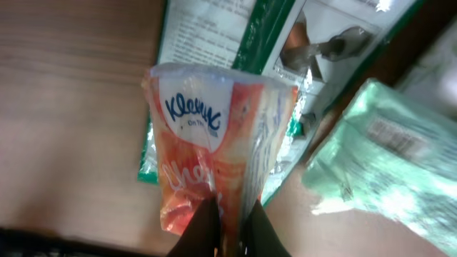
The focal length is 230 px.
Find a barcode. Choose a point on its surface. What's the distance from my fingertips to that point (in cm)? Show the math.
Where the fingertips would meet: pixel (225, 212), depth ≈ 9.5 cm
Barcode: pixel (394, 136), depth ≈ 12.7 cm
Forward = object depth - fingertip depth = 12.7 - 9.5 = 3.2 cm
Right of the fingertips ≈ 9.3 cm
Down from the fingertips ≈ -3.0 cm
Straight-line distance = √(forward² + right² + down²) = √(3.2² + 9.3² + (-3.0)²) = 10.3 cm
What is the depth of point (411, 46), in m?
0.15
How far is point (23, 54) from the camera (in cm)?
20.1
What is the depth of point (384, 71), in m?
0.16
